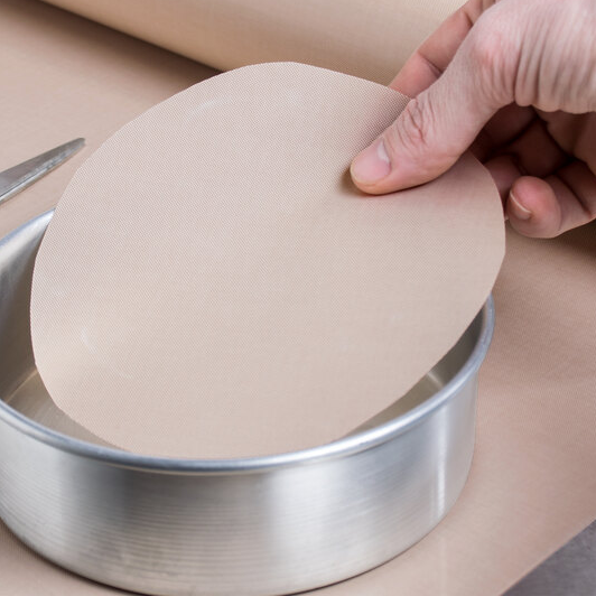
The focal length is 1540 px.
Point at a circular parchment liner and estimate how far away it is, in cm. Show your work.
Location: (253, 271)
Endpoints: (35, 342), (495, 194)
Apparent span = √((495 − 35)² + (342 − 194)²) = 483 px
True span ≈ 15.0 cm
Depth = focal length × true span / apparent span = 1540 × 15.0 / 483 = 47.8 cm
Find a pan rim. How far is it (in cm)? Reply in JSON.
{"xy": [163, 462], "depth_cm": 41.4}
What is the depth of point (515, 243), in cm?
60.7
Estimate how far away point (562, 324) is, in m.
0.56
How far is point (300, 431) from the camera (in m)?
0.44
